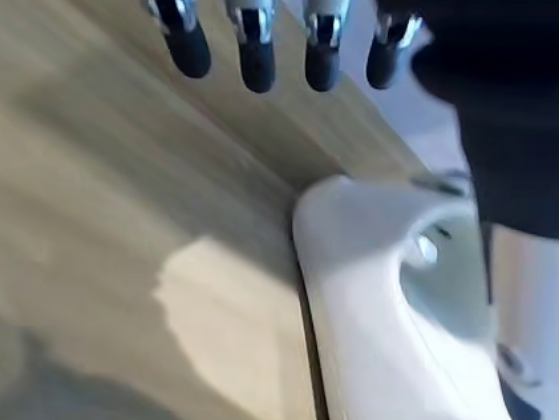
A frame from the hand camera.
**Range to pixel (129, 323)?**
around 12.7 cm

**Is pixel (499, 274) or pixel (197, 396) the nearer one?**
pixel (499, 274)

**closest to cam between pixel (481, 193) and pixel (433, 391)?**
pixel (481, 193)

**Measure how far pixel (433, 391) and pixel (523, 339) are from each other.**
around 8.5 cm

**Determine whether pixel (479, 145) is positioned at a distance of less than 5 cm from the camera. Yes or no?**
no

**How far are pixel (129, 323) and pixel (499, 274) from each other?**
around 10.4 cm

